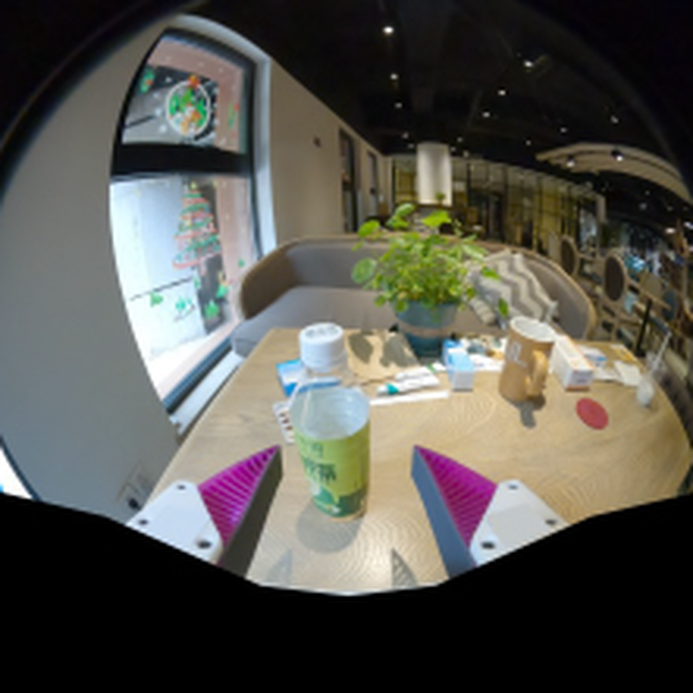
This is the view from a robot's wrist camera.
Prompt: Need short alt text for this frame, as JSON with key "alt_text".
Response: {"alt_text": "Gripper with magenta-lined jaws facing a clear bottle on a table, with a potted plant, a mug and a sofa behind it"}

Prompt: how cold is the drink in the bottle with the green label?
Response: Can't tell its temperature from a photo.

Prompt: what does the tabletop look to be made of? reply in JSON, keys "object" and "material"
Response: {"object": "tabletop", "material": "wood or wood-look laminate"}

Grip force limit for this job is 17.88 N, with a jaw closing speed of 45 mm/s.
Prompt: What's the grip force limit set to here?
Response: The grip force limit is 17.88 N.

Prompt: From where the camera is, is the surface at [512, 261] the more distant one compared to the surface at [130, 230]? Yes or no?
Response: Yes

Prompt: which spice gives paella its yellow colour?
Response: Saffron

